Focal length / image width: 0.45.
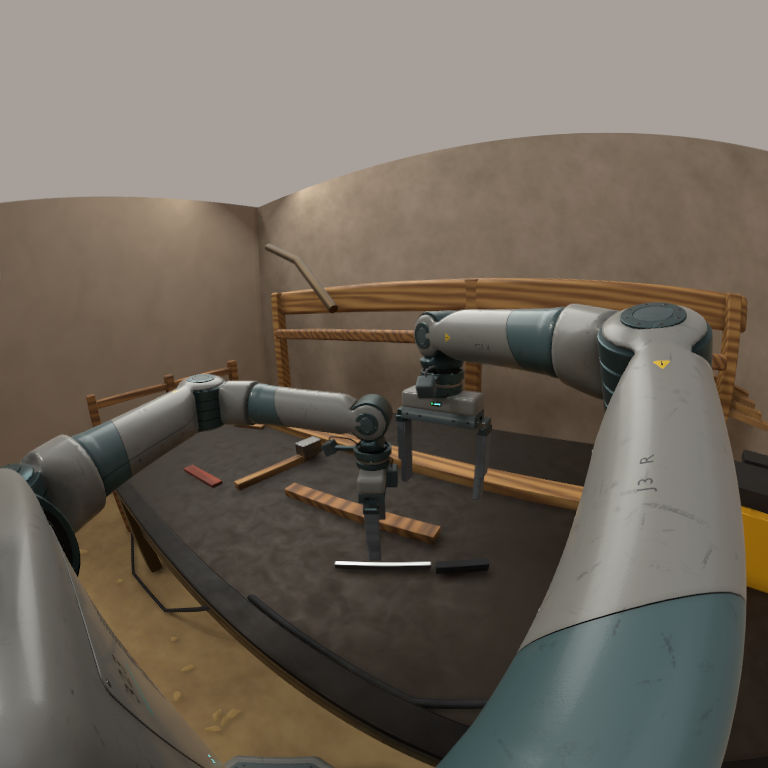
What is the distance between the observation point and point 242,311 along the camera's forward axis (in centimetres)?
318.3

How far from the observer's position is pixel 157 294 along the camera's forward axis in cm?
241.4

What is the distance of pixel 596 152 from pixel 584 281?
3.099 feet

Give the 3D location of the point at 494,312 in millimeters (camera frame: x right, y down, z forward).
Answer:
(136, -88, 407)

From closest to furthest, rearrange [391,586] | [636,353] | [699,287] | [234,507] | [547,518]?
[636,353]
[391,586]
[547,518]
[234,507]
[699,287]

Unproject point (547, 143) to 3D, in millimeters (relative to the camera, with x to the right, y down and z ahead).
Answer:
(1009, -1484, 1616)

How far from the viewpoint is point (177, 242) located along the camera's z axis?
2.477 meters

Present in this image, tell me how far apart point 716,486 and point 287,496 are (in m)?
1.086

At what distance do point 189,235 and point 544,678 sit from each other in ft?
11.054

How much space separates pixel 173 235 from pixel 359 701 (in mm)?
3247

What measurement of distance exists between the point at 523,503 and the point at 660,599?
0.970 metres

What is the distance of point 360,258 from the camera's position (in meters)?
2.576

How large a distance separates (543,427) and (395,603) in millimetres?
1792

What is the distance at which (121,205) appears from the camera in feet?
6.442

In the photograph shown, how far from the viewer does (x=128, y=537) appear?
1.692 m

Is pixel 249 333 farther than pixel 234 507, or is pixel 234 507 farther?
pixel 249 333

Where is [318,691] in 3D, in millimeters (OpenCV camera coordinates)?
(-101, 476, 382)

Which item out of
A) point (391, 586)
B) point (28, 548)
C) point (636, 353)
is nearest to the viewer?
point (28, 548)

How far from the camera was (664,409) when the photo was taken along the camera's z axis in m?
0.133

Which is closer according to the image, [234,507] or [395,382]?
[234,507]

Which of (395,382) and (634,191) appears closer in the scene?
(634,191)

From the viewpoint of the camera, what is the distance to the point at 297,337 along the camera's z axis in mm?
2345

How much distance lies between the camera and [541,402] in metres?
2.057
